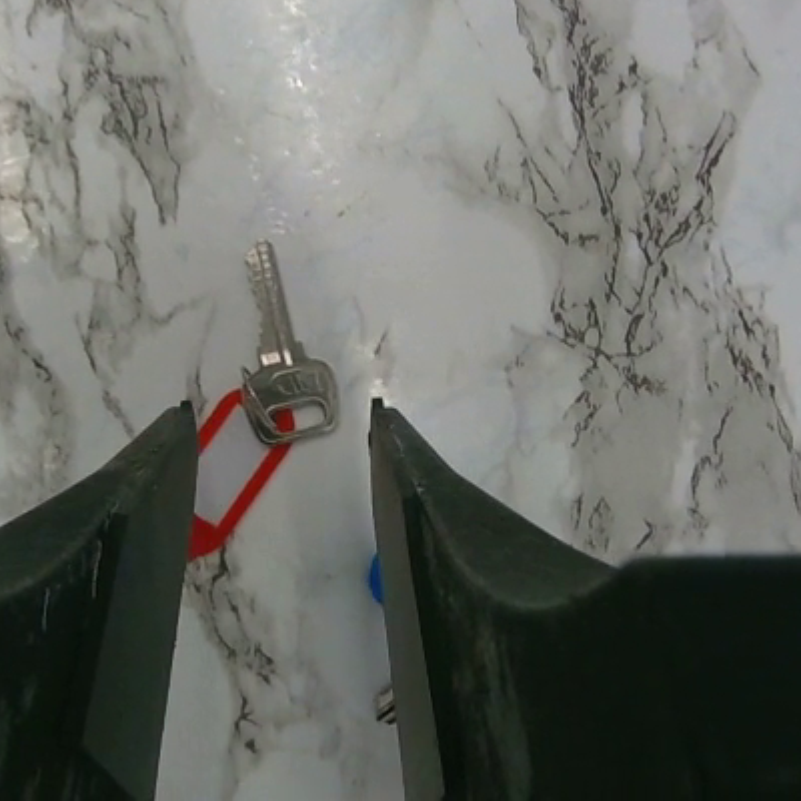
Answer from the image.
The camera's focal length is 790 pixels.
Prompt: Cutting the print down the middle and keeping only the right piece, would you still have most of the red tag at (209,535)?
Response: no

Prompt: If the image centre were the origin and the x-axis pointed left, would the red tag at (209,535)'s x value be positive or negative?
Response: positive

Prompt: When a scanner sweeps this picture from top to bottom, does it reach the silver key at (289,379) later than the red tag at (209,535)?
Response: no

